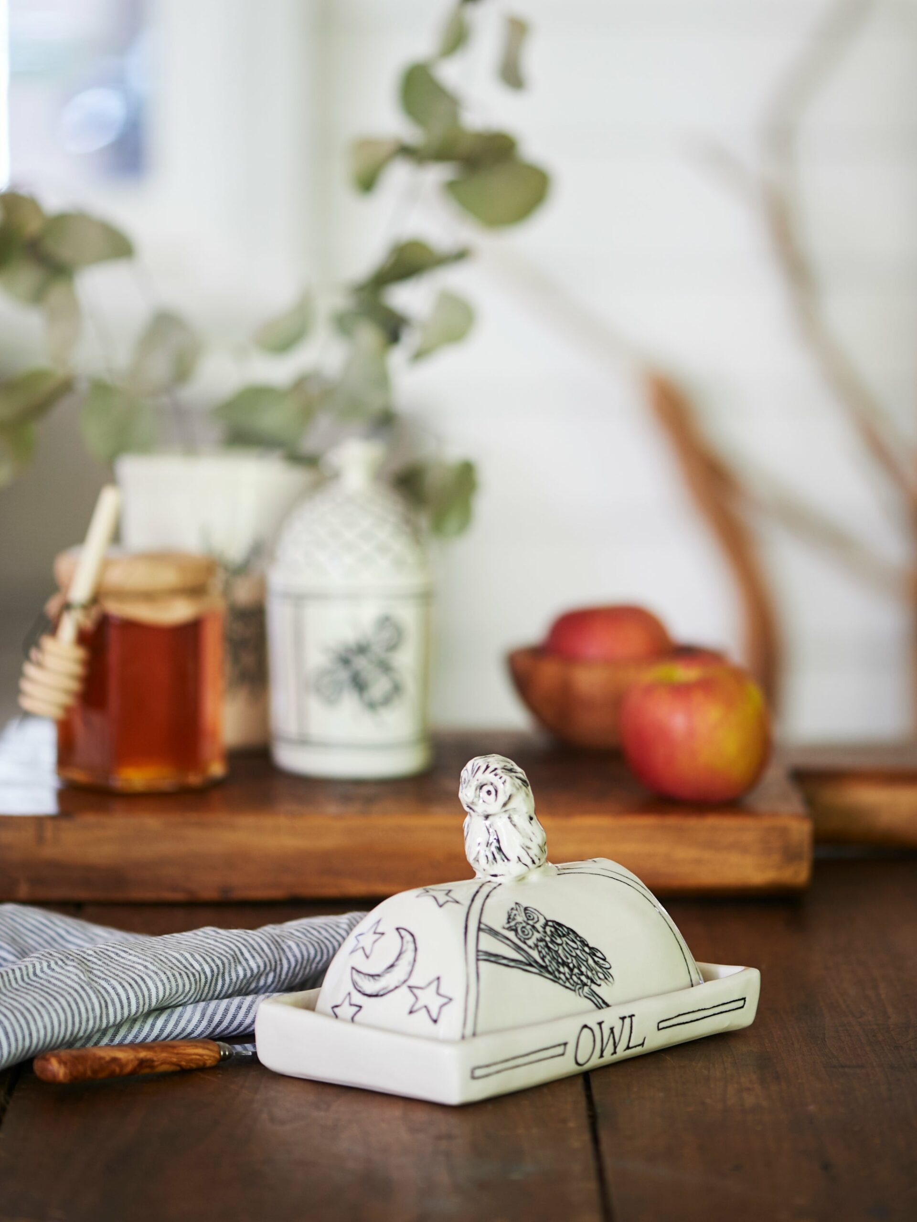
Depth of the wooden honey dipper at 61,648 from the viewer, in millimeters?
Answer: 1006 millimeters
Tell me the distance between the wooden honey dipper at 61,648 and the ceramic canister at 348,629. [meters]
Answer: 0.164 meters
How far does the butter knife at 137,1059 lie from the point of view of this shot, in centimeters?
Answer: 75.3 centimeters
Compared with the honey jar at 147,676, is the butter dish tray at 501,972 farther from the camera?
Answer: no
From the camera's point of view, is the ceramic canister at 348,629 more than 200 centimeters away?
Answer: no
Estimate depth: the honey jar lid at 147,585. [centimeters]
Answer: 102.6 centimeters
